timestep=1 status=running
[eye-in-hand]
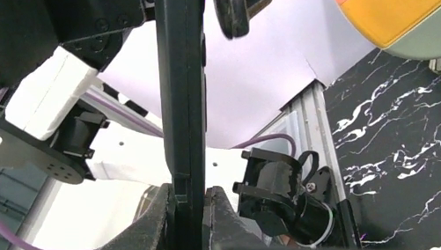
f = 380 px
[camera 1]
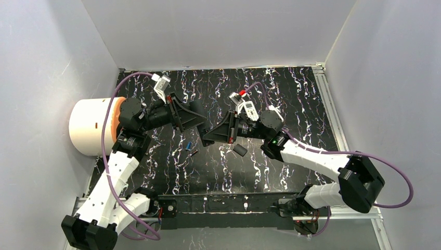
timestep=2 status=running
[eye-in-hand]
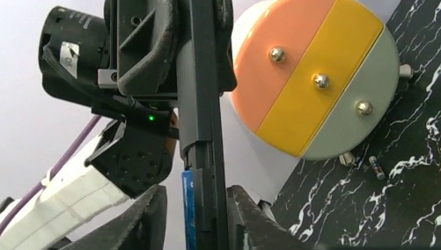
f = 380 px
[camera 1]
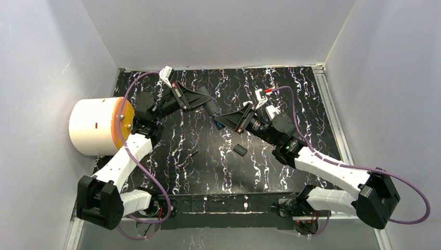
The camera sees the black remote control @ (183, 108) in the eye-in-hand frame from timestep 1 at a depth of 4.2 in.
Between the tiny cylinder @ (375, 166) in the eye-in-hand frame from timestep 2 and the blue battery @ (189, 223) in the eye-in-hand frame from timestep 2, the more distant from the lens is the tiny cylinder.
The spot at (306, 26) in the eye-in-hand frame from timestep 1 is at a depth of 26.3 in.
